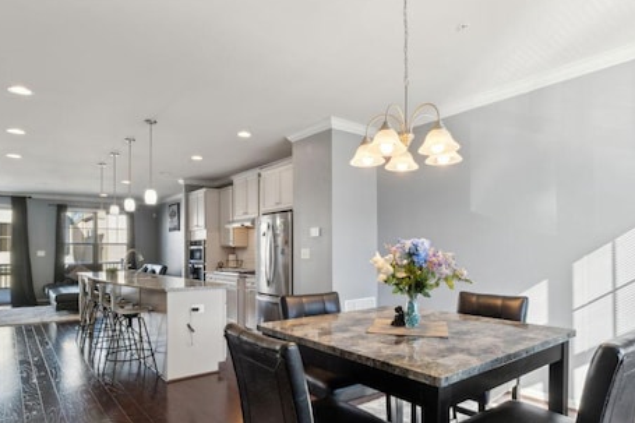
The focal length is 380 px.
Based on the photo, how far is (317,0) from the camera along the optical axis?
7.47ft

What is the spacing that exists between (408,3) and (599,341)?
106 inches

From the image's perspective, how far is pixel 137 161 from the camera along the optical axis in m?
6.00

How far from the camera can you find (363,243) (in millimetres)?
4340

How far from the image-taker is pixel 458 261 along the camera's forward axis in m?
3.69

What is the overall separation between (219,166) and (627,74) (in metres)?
5.20

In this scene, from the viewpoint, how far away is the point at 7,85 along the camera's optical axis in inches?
131

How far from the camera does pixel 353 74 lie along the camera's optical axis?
319 centimetres

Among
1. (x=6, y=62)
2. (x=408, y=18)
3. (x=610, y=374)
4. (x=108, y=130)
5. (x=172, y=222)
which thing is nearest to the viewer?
(x=610, y=374)

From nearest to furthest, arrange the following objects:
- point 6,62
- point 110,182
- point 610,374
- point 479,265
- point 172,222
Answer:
point 610,374 < point 6,62 < point 479,265 < point 110,182 < point 172,222

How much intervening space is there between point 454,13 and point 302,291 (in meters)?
3.11

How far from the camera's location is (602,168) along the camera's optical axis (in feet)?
9.47

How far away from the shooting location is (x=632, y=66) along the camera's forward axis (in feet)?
9.24

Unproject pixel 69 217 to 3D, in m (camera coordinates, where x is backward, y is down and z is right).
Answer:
(-9.51, 0.17, -6.18)

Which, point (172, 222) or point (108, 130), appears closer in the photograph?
point (108, 130)

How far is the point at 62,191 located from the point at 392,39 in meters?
8.99

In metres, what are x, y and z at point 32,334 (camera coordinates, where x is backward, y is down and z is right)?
(-5.57, 1.85, -4.26)

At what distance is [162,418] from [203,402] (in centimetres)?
37

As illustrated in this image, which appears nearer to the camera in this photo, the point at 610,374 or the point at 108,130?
the point at 610,374

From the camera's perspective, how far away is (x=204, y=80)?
3.27 m

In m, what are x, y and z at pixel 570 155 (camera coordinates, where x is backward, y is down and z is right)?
(-3.06, -0.42, 1.97)

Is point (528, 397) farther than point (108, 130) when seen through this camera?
No

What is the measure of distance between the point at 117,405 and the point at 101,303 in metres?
2.10
